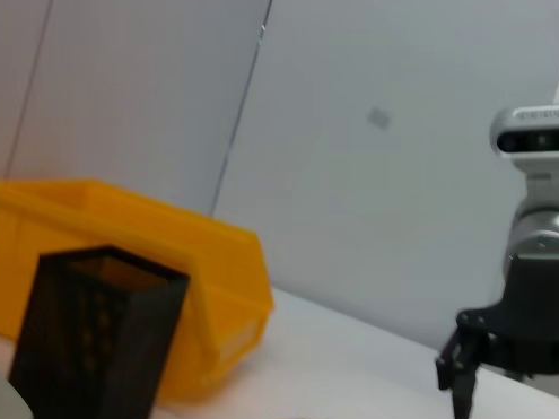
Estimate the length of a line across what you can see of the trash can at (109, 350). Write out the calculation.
Real size ≈ 9.9 cm
Edges: (22, 328), (164, 365)
Size in the image = √((164 - 22)² + (365 - 328)²) = 147 px
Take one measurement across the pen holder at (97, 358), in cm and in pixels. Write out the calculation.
Real size ≈ 9.9 cm
Edges: (22, 328), (164, 365)
Size in the image = √((164 - 22)² + (365 - 328)²) = 147 px
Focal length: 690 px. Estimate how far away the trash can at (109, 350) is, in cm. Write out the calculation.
Depth = focal length · real size / size in the image = 690 · 9.9 / 147 = 46.5 cm
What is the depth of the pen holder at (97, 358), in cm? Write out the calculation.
Depth = focal length · real size / size in the image = 690 · 9.9 / 147 = 46.5 cm
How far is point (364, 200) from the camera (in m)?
0.952
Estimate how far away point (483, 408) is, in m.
0.738
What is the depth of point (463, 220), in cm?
92.2
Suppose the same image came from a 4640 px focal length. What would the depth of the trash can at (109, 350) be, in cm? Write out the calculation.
Depth = focal length · real size / size in the image = 4640 · 9.9 / 147 = 312.5 cm
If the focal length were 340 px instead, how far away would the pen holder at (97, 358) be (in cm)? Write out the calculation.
Depth = focal length · real size / size in the image = 340 · 9.9 / 147 = 22.9 cm
